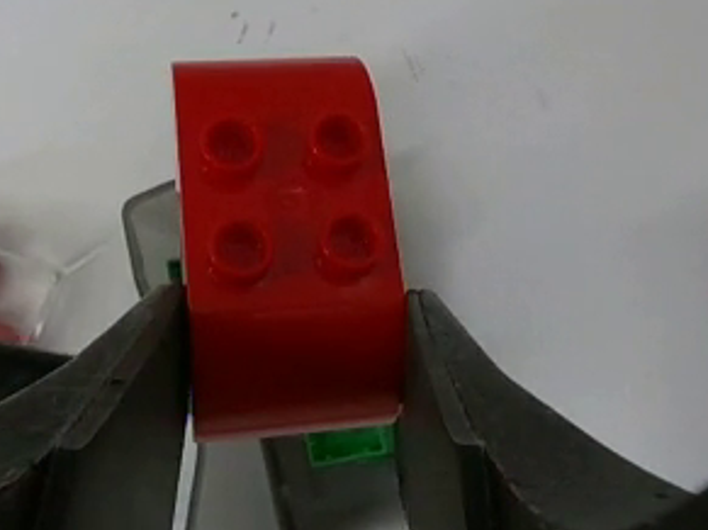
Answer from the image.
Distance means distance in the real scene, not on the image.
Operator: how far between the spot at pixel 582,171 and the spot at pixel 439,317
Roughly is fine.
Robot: Approximately 24 centimeters.
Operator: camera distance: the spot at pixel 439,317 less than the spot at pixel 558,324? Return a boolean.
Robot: True
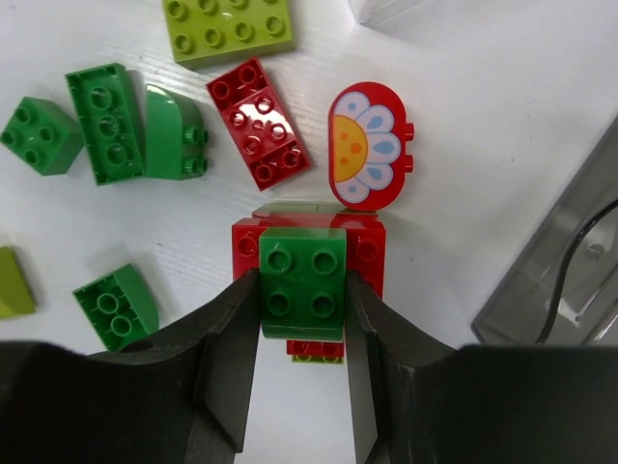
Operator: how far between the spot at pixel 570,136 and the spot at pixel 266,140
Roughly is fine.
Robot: Approximately 17 centimeters.
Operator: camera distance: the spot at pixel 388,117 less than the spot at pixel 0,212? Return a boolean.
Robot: True
